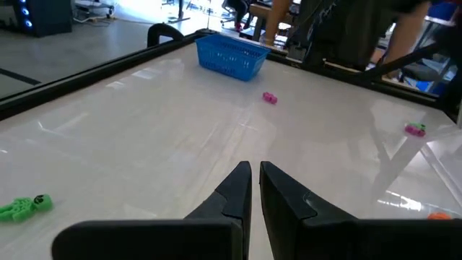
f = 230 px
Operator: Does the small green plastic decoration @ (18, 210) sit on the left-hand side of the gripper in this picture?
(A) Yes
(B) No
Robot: (A) Yes
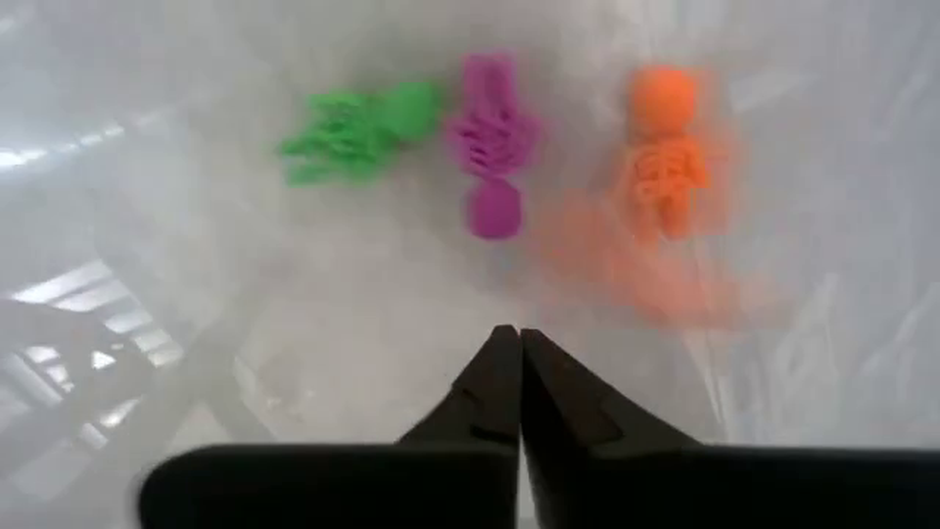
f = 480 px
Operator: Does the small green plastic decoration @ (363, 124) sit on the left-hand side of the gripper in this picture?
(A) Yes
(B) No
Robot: (A) Yes
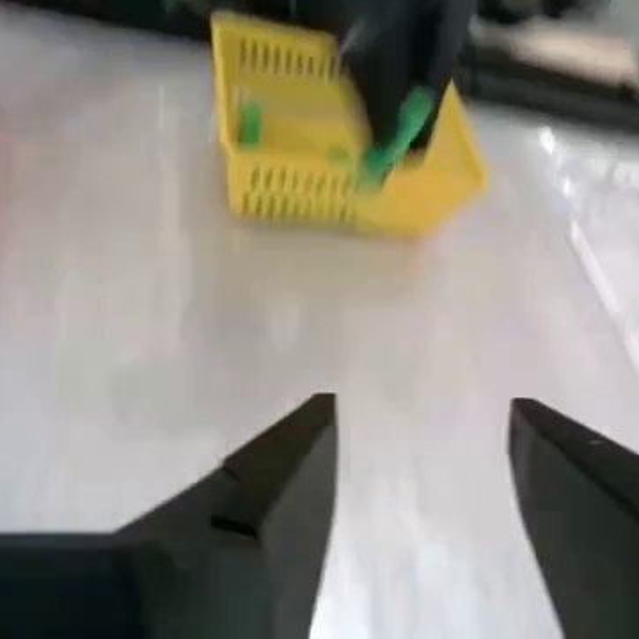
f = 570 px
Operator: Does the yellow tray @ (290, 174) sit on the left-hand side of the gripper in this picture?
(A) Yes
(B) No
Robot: (A) Yes
